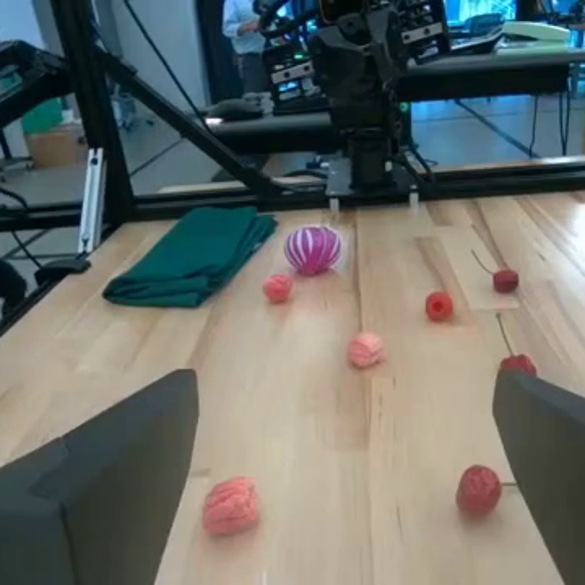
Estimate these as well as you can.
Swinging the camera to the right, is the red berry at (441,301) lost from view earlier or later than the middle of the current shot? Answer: Later.
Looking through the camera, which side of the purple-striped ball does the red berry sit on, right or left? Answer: Right.
